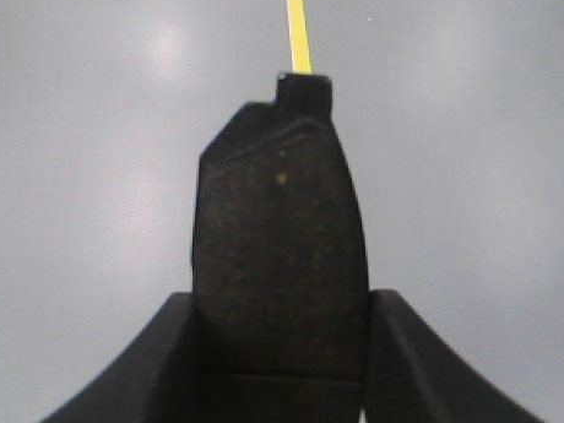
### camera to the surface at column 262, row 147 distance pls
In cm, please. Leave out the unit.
12.6

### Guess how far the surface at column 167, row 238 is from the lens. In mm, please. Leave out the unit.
1222

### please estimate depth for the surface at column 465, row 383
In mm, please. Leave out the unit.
95

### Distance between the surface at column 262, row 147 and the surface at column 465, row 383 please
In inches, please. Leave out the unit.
2.4

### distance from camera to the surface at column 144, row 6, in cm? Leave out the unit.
193.2

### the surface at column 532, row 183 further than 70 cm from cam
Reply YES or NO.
YES.

